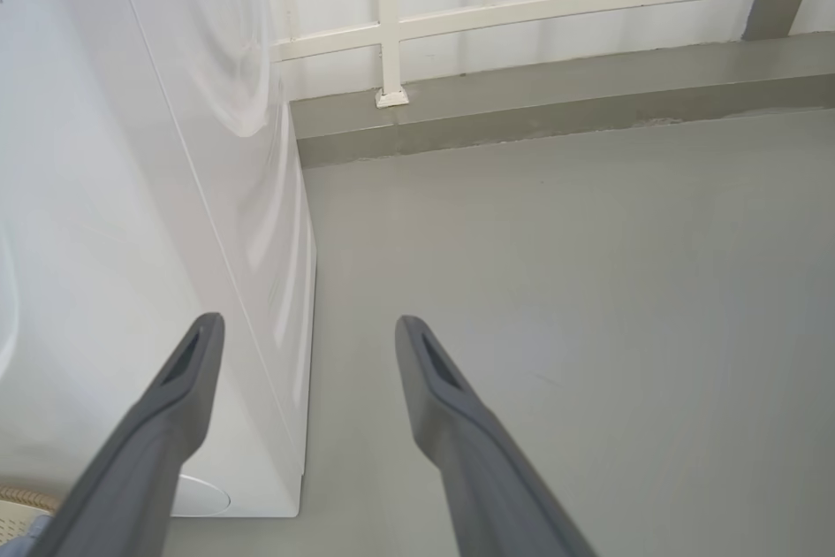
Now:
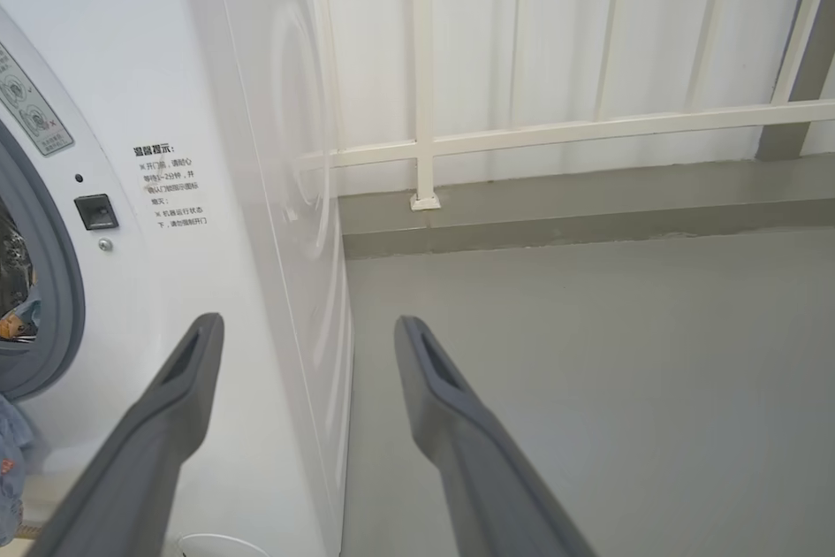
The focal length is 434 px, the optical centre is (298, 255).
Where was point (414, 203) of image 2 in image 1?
[380, 100]
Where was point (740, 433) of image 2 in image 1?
[734, 320]
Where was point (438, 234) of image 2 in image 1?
[406, 133]
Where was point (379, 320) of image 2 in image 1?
[344, 229]
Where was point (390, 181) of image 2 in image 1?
[354, 80]
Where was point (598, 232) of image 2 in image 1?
[578, 121]
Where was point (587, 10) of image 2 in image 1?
out of view
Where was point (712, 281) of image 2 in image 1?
[699, 167]
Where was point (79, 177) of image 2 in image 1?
out of view
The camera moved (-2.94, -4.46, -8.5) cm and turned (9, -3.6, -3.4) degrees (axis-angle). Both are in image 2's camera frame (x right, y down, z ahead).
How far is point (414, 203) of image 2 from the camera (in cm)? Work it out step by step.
In image 1: (380, 100)
Lens distortion: small
Without the rotation = (380, 100) rotated by (-9, 3.6, 3.4) degrees = (412, 177)
Parallax in y = 177 - 203 = -26 px
Pixels from centre = 177 - 255 = -78 px
Depth = (focal length · move down - pixels from centre · move ahead) / parallax = (434 · (-4.46) - (-78) · (-8.5)) / (-26) = (-1935.64 - 663) / (-26) = -2598.64 / (-26) = 99.9 cm
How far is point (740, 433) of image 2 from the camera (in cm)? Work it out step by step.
In image 1: (734, 320)
Lens distortion: too large to triangulate
Depth ≈ 50.2 cm
